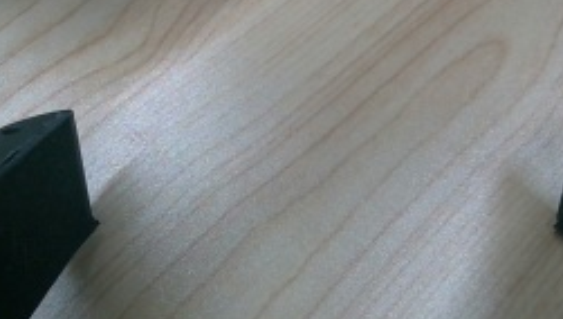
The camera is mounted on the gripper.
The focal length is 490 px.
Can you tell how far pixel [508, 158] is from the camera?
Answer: I'd say 10.3 cm.
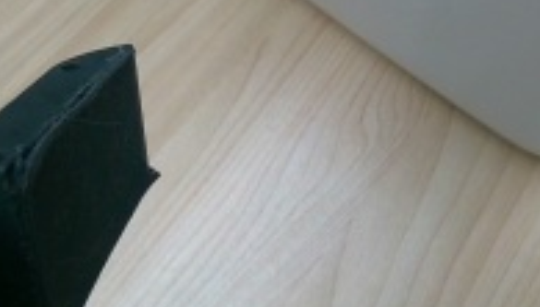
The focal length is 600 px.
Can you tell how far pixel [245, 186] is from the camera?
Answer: I'd say 26.9 cm.
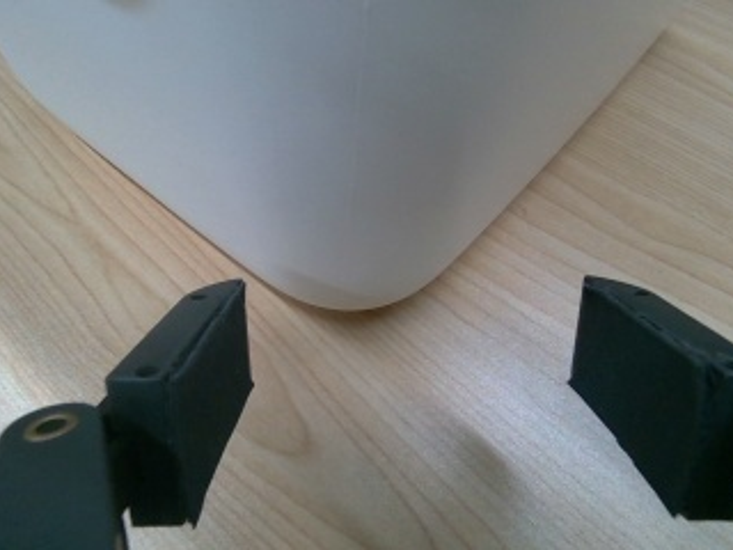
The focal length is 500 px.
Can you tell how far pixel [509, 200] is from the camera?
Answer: I'd say 15.3 cm.
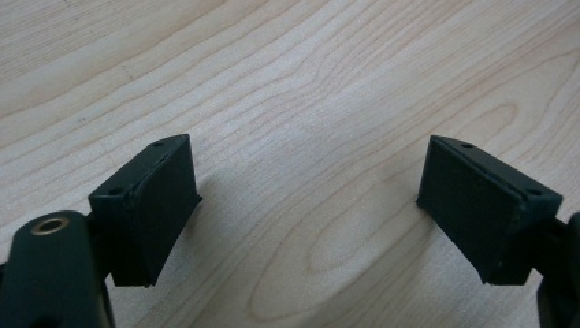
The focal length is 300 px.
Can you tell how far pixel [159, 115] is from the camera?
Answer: I'd say 11.7 cm.
